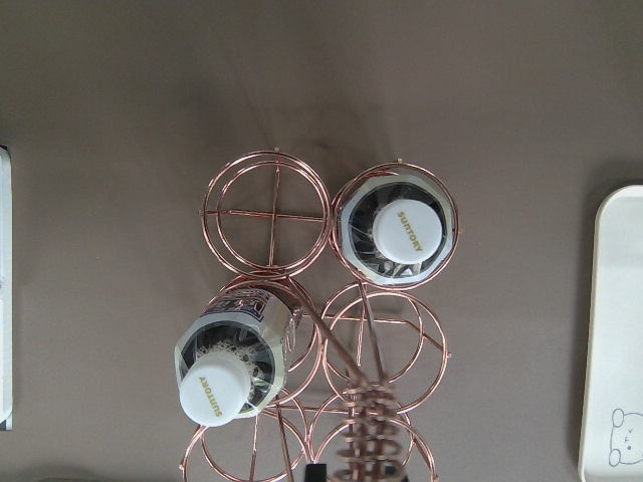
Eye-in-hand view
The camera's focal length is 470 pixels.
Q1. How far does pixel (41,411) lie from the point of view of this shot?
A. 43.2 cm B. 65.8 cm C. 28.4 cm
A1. A

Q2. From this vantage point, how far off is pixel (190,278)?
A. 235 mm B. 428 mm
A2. B

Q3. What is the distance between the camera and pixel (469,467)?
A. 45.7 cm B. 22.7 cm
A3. A

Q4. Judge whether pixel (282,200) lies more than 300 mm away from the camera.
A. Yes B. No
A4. A

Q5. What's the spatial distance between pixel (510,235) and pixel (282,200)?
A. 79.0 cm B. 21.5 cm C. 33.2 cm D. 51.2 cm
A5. B

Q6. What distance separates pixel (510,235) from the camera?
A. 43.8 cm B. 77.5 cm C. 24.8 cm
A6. A

